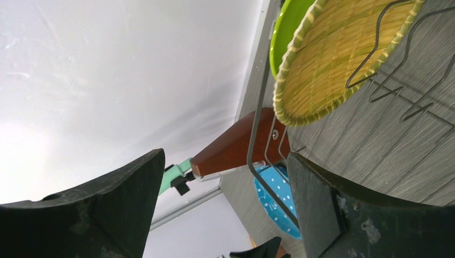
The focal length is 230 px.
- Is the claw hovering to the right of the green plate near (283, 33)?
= no
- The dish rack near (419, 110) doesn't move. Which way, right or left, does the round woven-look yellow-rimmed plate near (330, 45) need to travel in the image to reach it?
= right
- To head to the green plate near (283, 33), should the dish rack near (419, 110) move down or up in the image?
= up
